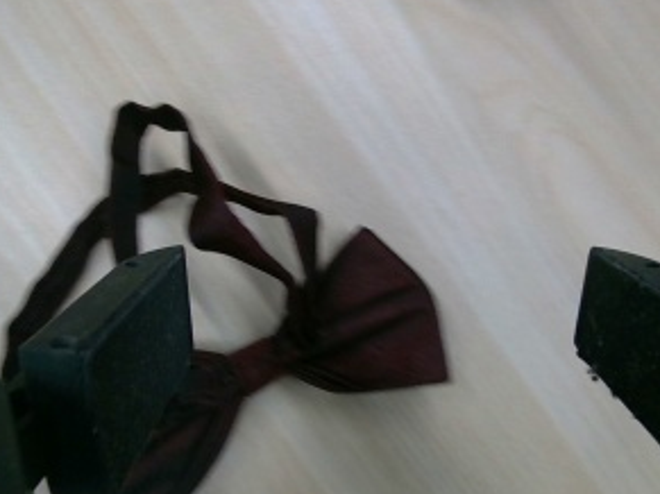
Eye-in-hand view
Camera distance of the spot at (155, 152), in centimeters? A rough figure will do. 17
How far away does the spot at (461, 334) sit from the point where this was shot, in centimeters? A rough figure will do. 18
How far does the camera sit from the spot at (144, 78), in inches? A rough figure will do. 7
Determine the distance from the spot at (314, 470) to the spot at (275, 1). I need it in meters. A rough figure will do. 0.17
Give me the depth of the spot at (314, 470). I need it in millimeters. 169
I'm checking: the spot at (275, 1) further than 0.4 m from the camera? Nope.
